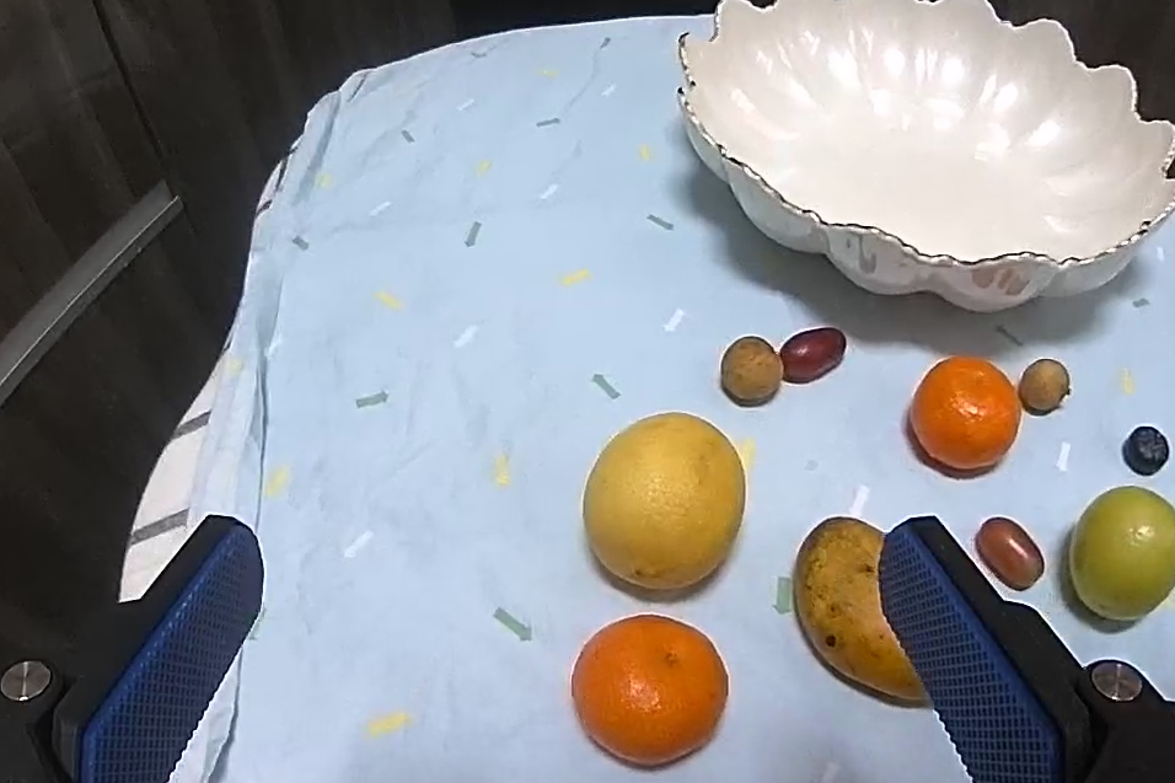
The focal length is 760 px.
Starting from the centre of the picture, which direction leads toward the blueberry, left or right?
A. left
B. right
B. right
Knock the blueberry into the lemon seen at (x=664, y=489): which way does the lemon go on camera, left or right?
A. right
B. left
B. left
Should someone behind the camera, looking the same way, grab the white scalloped bowl seen at (x=931, y=145) with their left or right hand to avoid reaching across their body?
A. left
B. right
B. right
